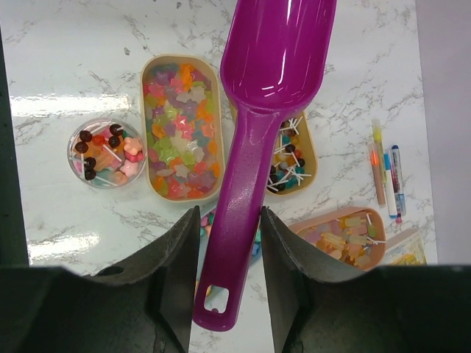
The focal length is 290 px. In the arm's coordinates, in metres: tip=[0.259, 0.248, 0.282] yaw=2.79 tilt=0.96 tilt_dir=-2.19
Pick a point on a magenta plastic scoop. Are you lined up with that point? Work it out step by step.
Magenta plastic scoop: at (275, 53)
Spot straight below the gripper: (230, 217)
Offset right in the picture ≈ 0.027 m
Offset up in the picture ≈ 0.091 m
Picture right, in the arm's axes = (cos(yaw), sin(yaw)) = (cos(2.79), sin(2.79)) = (-0.939, 0.344)
Picture up, in the arm's axes = (-sin(yaw), cos(yaw)) = (-0.344, -0.939)
Move = offset right · picture right + offset up · picture up = 0.027 · (-0.939, 0.344) + 0.091 · (-0.344, -0.939) = (-0.057, -0.076) m
New position = tip + move = (0.259, 0.248) + (-0.057, -0.076) = (0.202, 0.172) m
Distance to move = √((-0.057)² + (-0.076)²) = 0.095 m
Lined up (within 0.02 m)? 0.095 ≥ 0.02, so no
